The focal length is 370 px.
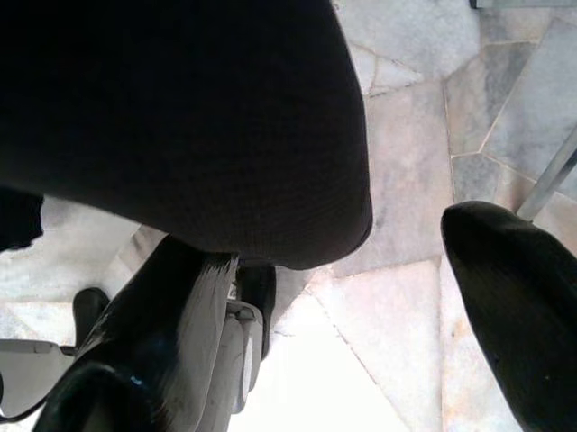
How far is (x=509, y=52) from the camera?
0.604 meters

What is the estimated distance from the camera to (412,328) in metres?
0.627

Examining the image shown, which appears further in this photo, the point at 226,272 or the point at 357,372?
the point at 357,372

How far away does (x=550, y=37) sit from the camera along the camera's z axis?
60.4 centimetres

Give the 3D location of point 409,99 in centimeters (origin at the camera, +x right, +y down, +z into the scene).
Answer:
(20.4, -18.9, 60.3)

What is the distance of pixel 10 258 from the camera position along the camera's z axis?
60.4cm

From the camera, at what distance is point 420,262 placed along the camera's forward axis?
61.8 cm

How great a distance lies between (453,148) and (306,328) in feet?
1.300

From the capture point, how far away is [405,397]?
0.638 meters

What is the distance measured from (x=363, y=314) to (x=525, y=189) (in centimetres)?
35.0

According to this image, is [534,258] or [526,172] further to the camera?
[526,172]

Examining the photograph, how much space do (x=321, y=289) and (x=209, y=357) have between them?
56.1cm

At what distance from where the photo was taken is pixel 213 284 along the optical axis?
0.073m

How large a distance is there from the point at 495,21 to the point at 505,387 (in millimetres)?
706

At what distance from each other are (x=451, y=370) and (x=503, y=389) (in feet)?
2.171

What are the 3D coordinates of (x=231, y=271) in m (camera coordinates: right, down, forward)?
(-0.014, 0.015, 0.089)

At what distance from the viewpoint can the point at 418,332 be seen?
628 mm

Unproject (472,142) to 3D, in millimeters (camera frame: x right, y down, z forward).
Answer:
(313, -118, 609)

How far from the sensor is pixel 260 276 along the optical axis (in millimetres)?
595

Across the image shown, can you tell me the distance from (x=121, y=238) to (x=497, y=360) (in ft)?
2.033
